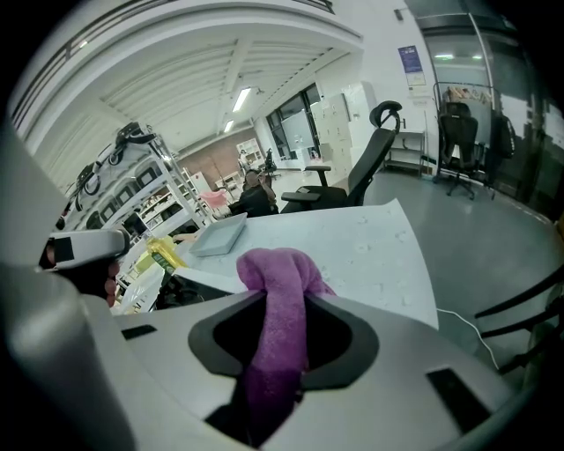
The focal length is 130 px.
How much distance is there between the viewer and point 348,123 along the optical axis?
76.43 inches

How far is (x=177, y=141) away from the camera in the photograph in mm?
3262

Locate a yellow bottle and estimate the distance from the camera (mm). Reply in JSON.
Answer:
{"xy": [164, 252], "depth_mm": 275}

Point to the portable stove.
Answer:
[182, 293]

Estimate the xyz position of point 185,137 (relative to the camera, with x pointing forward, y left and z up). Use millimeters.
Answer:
(3387, 3412, 3037)

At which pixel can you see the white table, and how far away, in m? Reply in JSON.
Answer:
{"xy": [371, 243], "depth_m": 0.219}

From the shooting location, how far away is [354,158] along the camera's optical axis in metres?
2.260

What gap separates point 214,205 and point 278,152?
11.743 ft

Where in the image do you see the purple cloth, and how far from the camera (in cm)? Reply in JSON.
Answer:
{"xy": [275, 280], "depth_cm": 8.9}

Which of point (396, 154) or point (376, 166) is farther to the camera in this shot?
point (396, 154)

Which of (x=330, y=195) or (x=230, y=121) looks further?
(x=230, y=121)

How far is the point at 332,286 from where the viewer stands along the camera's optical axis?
189 mm

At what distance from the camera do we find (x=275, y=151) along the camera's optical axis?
17.510 ft

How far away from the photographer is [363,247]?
222 millimetres

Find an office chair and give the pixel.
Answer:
(374, 145)

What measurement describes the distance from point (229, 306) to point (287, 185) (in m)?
3.806

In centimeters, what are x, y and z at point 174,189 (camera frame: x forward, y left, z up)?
(92.5, 95.0, 31.9)

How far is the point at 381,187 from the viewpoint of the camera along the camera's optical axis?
1716 millimetres

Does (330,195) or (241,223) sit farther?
(330,195)

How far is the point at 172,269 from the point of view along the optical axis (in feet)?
0.967

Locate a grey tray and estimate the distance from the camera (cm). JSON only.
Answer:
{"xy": [218, 233], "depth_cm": 47.2}

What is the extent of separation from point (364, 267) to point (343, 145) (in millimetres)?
2948

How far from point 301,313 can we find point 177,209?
210.3 centimetres
